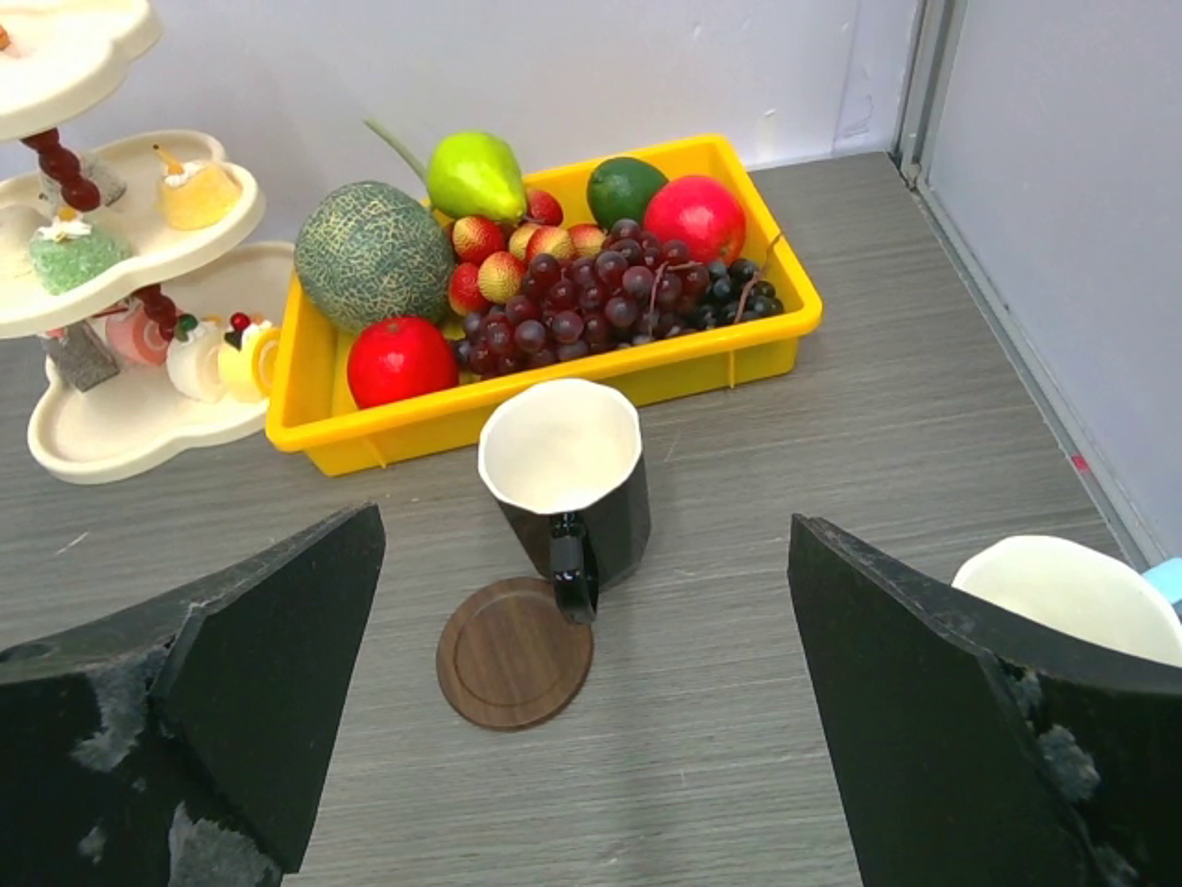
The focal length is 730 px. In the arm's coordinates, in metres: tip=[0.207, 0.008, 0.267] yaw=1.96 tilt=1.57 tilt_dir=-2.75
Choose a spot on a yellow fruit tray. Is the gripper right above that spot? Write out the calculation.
Yellow fruit tray: pixel (403, 424)
Spot straight below the gripper: (681, 821)
Offset right in the picture ≈ -0.161 m
Offset up in the picture ≈ 0.228 m
Picture right, in the arm's axes = (cos(yaw), sin(yaw)) = (cos(1.96), sin(1.96)) = (-0.379, 0.925)
Picture up, in the arm's axes = (-sin(yaw), cos(yaw)) = (-0.925, -0.379)
Move = offset right × picture right + offset up × picture up = -0.161 × (-0.379, 0.925) + 0.228 × (-0.925, -0.379) = (-0.150, -0.235) m
New position = tip + move = (0.207, 0.008) + (-0.150, -0.235) = (0.057, -0.227) m
Distance to move = √((-0.150)² + (-0.235)²) = 0.279 m
Lined up (within 0.02 m)? 0.279 ≥ 0.02, so no
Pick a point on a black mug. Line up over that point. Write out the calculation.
Black mug: pixel (560, 457)
Spot straight below the gripper: (681, 821)
Offset right in the picture ≈ -0.046 m
Offset up in the picture ≈ 0.158 m
Picture right, in the arm's axes = (cos(yaw), sin(yaw)) = (cos(1.96), sin(1.96)) = (-0.379, 0.925)
Picture up, in the arm's axes = (-sin(yaw), cos(yaw)) = (-0.925, -0.379)
Move = offset right × picture right + offset up × picture up = -0.046 × (-0.379, 0.925) + 0.158 × (-0.925, -0.379) = (-0.129, -0.102) m
New position = tip + move = (0.207, 0.008) + (-0.129, -0.102) = (0.078, -0.094) m
Distance to move = √((-0.129)² + (-0.102)²) = 0.164 m
Lined up already (within 0.02 m)? 0.164 ≥ 0.02, so no
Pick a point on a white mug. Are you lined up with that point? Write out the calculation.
White mug: pixel (1048, 581)
Spot straight below the gripper: (681, 821)
Offset right in the picture ≈ 0.160 m
Offset up in the picture ≈ 0.062 m
Picture right, in the arm's axes = (cos(yaw), sin(yaw)) = (cos(1.96), sin(1.96)) = (-0.379, 0.925)
Picture up, in the arm's axes = (-sin(yaw), cos(yaw)) = (-0.925, -0.379)
Move = offset right × picture right + offset up × picture up = 0.160 × (-0.379, 0.925) + 0.062 × (-0.925, -0.379) = (-0.118, 0.125) m
New position = tip + move = (0.207, 0.008) + (-0.118, 0.125) = (0.089, 0.133) m
Distance to move = √((-0.118)² + 0.125²) = 0.172 m
Lined up (within 0.02 m)? 0.172 ≥ 0.02, so no
